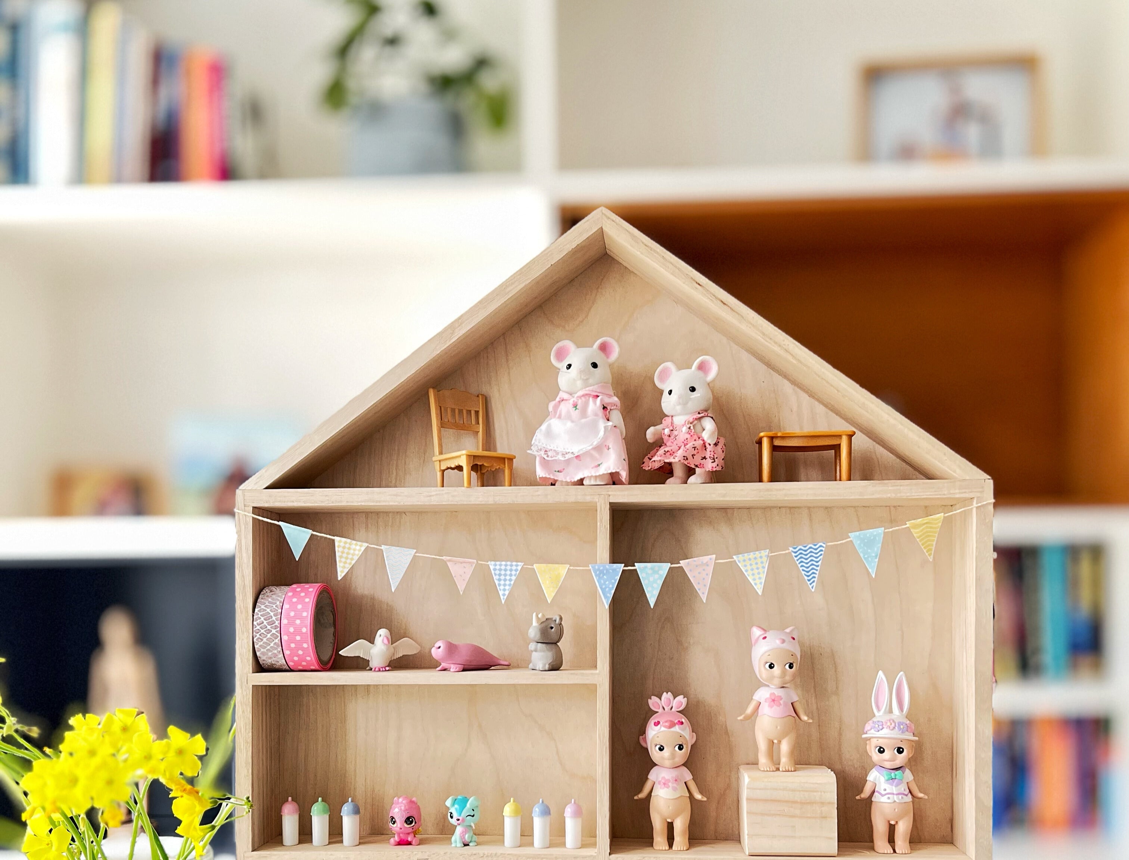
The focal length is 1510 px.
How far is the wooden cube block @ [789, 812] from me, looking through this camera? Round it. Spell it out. eighty-one centimetres
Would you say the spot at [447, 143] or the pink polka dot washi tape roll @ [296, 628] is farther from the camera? the spot at [447, 143]
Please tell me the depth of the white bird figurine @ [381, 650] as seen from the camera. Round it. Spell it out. eighty-four centimetres
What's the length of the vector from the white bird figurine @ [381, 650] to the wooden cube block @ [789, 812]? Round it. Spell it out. twenty-four centimetres
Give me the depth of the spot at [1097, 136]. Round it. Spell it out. ninety-seven centimetres
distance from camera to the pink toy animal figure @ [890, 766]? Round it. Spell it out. eighty-two centimetres
